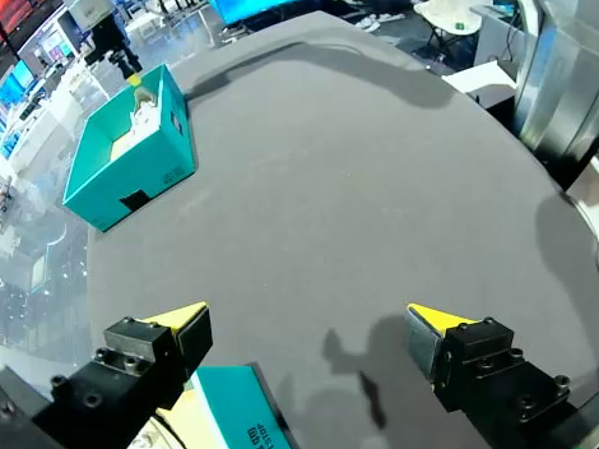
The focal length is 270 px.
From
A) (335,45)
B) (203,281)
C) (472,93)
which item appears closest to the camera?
(203,281)

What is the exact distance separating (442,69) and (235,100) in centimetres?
184.5

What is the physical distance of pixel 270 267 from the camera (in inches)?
15.90

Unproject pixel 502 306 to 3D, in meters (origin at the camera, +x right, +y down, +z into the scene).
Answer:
(0.282, 0.121, 0.288)

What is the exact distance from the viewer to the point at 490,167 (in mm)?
383

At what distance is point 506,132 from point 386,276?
398 mm

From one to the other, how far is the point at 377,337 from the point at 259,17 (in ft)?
12.298

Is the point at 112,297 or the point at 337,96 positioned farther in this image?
the point at 337,96

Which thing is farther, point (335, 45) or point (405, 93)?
point (335, 45)

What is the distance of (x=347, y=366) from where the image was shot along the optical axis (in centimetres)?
31.4

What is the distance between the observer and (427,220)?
1.231 ft

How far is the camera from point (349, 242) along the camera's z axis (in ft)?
1.284

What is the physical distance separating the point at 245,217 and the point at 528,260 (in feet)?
1.548

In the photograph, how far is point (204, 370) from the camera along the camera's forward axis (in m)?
0.234

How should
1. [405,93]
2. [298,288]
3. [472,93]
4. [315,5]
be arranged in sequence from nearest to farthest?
[298,288], [405,93], [472,93], [315,5]

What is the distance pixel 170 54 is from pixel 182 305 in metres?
4.234

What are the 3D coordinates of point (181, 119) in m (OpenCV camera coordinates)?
(-0.293, -0.251, 0.580)

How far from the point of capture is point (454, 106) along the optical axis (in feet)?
1.519

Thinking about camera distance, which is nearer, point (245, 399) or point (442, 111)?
point (245, 399)

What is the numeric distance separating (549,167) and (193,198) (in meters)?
1.047

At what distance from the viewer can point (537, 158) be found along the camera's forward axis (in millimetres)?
590

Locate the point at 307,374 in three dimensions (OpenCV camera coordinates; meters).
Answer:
(0.008, 0.200, 0.321)

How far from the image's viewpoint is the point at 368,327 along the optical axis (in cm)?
33.1
